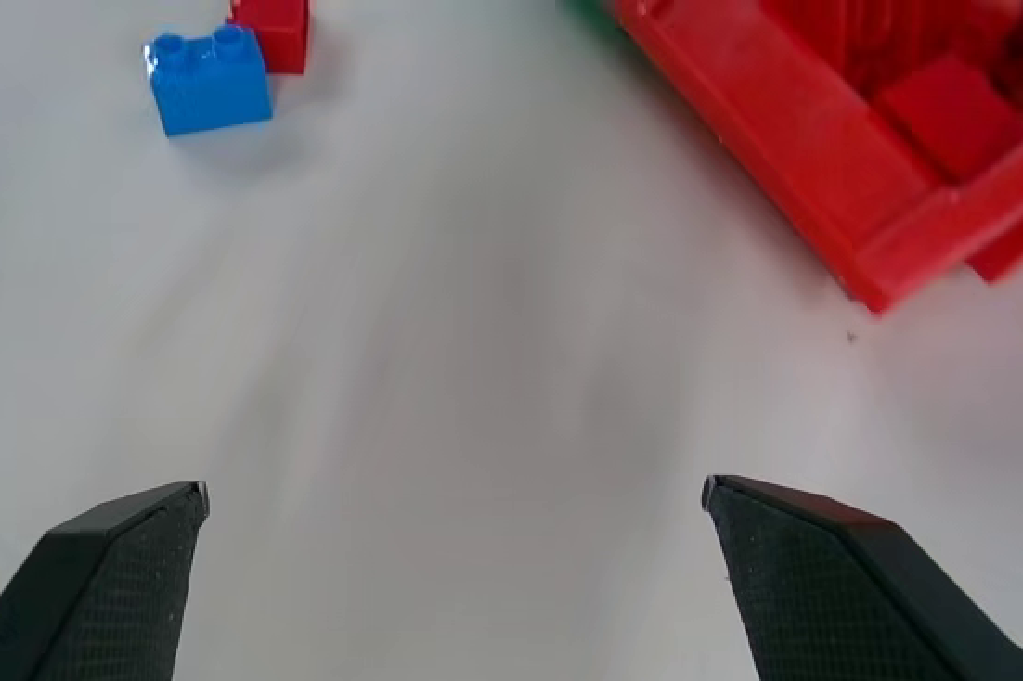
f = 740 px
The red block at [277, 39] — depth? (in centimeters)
Approx. 21.3 cm.
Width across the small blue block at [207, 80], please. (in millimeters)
Approx. 31 mm.
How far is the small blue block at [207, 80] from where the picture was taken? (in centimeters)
Approx. 19.9 cm.
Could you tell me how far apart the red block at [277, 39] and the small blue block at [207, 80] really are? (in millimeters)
Approx. 29 mm.
